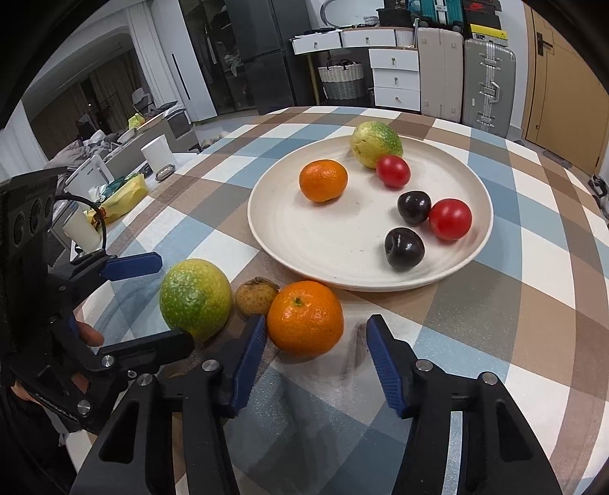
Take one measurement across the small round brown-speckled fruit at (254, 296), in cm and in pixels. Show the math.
Actual size ≈ 2.6 cm
Edge pixels: (243, 317), (264, 278)
Size in pixels = sqrt((264 - 243)^2 + (317 - 278)^2) = 44 px
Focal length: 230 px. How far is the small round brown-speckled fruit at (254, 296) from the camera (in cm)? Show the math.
Depth = focal length * actual size / size in pixels = 230 * 2.6 / 44 = 13.6 cm
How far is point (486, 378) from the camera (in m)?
0.060
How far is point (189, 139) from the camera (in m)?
1.401
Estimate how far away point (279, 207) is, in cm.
20.1
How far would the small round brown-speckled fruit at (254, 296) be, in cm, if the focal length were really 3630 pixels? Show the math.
Depth = focal length * actual size / size in pixels = 3630 * 2.6 / 44 = 214.5 cm
